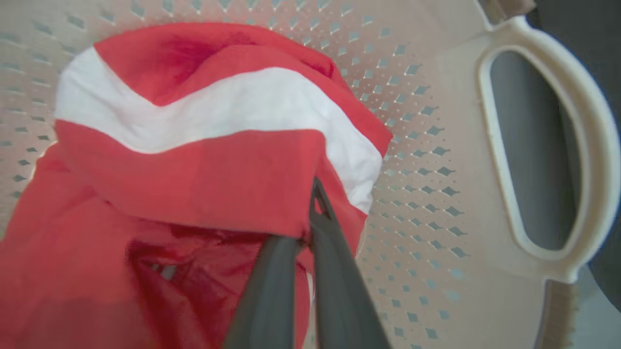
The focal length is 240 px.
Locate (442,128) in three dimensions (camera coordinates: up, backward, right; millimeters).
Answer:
(22, -133, 74)

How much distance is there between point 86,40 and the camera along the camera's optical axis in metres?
0.104

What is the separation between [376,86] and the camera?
153 mm

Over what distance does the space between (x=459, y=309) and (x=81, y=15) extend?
0.236 meters

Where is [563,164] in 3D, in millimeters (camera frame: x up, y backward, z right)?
(4, -282, 314)

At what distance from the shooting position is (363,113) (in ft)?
0.474

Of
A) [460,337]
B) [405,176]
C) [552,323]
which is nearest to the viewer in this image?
[552,323]

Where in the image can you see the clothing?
[218, 169]

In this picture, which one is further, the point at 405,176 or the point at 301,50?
the point at 405,176

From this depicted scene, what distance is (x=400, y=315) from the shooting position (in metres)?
0.155

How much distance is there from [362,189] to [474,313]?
3.61 inches

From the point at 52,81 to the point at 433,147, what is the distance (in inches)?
8.32

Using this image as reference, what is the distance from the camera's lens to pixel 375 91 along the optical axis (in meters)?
0.155

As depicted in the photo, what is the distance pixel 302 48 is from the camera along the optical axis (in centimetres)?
13.9

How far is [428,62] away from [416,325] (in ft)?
0.505

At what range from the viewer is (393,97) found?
0.148m

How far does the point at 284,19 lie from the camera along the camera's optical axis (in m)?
0.131

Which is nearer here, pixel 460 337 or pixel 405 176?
pixel 460 337
